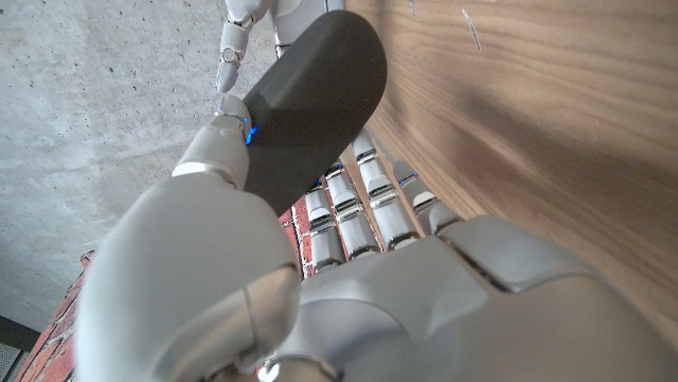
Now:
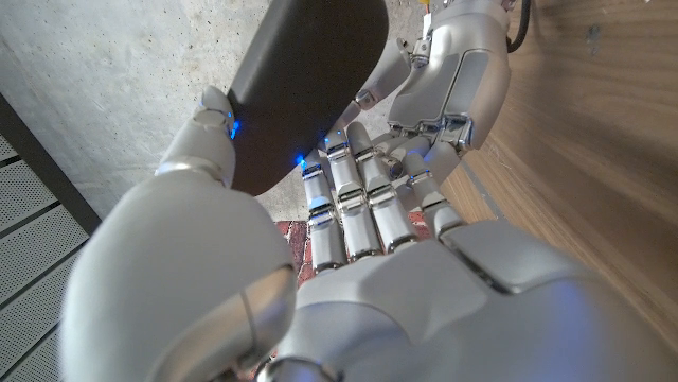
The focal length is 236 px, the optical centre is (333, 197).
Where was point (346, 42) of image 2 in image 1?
moved
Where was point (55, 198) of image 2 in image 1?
out of view
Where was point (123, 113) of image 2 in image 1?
out of view
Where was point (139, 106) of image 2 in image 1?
out of view
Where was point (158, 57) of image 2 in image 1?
out of view
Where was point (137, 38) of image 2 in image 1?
out of view
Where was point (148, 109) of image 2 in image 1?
out of view
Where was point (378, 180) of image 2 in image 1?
on the gripper
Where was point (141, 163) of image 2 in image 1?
out of view
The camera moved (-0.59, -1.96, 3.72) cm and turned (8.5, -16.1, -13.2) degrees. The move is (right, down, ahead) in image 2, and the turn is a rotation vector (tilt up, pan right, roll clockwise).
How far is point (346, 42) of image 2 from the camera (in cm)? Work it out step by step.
In image 1: it moved, so can't triangulate
Depth by eye ~ 10.7 cm
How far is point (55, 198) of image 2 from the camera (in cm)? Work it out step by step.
In image 1: out of view, so can't triangulate
Depth by eye ~ 168.2 cm
